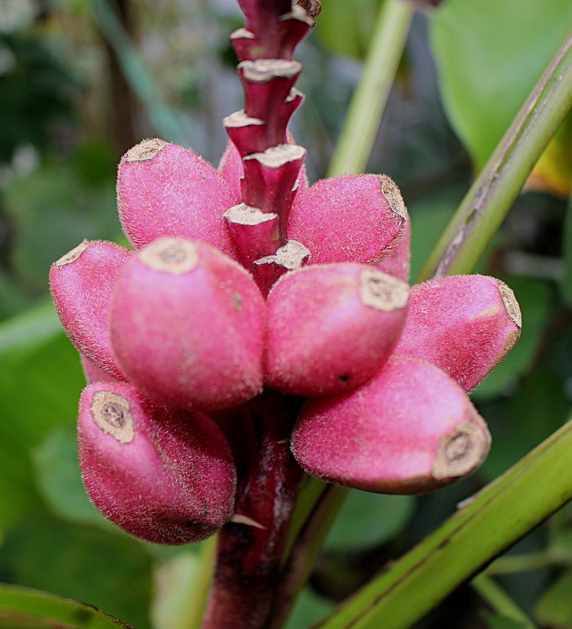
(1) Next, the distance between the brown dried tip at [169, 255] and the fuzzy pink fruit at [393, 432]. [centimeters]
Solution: Somewhere around 7.5 centimetres.
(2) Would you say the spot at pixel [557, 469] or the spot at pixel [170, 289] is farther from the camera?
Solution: The spot at pixel [557, 469] is the more distant one.
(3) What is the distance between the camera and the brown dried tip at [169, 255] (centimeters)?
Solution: Roughly 25.0 centimetres from the viewpoint.
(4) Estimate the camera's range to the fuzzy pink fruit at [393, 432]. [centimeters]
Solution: Roughly 26.0 centimetres.
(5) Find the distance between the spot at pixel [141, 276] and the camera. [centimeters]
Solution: Somewhere near 24.9 centimetres.
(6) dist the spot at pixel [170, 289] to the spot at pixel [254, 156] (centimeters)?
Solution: About 4.4 centimetres, straight-line.
